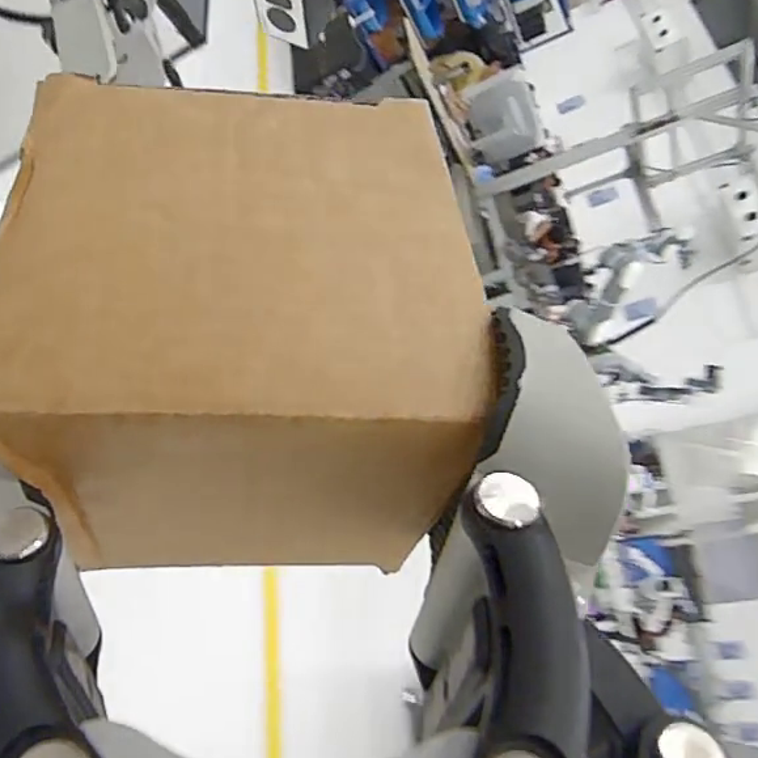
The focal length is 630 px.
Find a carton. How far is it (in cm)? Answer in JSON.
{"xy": [224, 312], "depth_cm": 9.6}
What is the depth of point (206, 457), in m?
0.095
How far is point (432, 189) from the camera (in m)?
0.117
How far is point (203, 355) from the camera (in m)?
0.092
